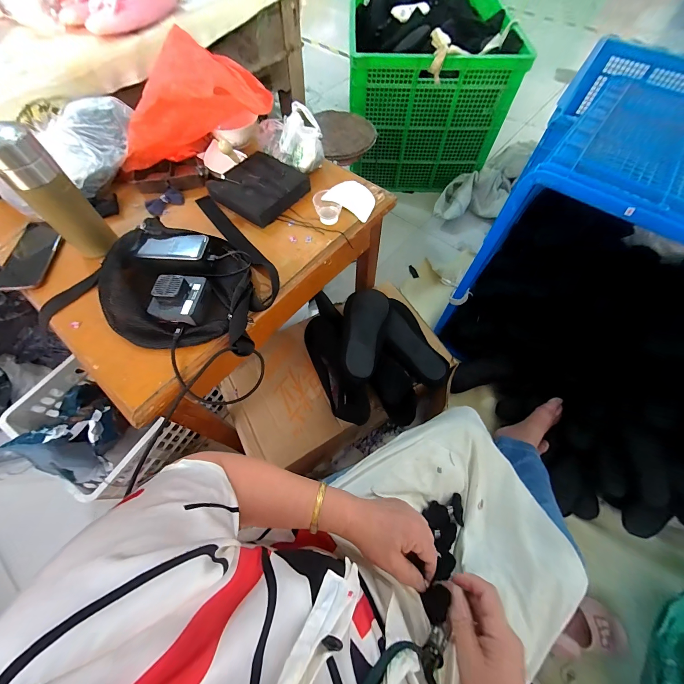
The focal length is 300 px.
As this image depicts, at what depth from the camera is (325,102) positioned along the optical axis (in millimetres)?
1916

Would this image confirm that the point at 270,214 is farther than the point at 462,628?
Yes

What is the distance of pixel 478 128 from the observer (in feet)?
4.10

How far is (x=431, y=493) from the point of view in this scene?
1.667 ft

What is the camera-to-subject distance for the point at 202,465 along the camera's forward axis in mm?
328

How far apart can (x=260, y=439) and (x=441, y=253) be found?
1063mm

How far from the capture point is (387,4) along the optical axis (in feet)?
4.20

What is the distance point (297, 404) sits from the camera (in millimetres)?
696

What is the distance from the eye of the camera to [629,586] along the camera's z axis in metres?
0.73

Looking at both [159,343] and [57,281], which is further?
[57,281]

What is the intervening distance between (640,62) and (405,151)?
86.7cm

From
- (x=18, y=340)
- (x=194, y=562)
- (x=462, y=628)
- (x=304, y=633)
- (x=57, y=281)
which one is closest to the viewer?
(x=194, y=562)

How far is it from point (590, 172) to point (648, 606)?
1001 millimetres

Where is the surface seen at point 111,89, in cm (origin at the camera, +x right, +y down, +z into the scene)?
(-51.9, -56.8, 66.5)

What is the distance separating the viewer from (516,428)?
0.85 m

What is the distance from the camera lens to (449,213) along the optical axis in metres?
1.34

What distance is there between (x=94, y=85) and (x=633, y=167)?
112.8cm

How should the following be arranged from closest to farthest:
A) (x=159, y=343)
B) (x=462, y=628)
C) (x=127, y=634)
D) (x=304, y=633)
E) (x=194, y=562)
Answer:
(x=127, y=634) → (x=194, y=562) → (x=304, y=633) → (x=462, y=628) → (x=159, y=343)

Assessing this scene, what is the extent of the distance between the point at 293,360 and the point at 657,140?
914 millimetres

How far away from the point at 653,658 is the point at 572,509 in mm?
280

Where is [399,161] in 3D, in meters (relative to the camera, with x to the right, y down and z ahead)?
(0.267, -0.839, 1.375)

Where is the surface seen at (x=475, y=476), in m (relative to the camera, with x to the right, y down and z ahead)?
(0.240, 0.244, 0.533)
